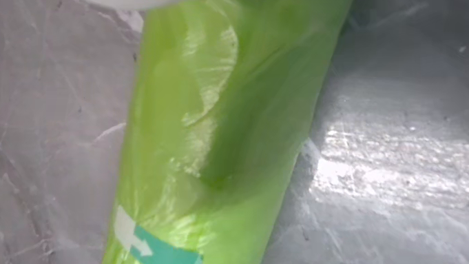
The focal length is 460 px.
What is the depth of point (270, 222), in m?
0.135
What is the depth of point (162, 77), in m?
0.112
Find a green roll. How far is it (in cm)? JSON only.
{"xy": [235, 49], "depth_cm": 10.2}
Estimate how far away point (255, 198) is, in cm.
12.3
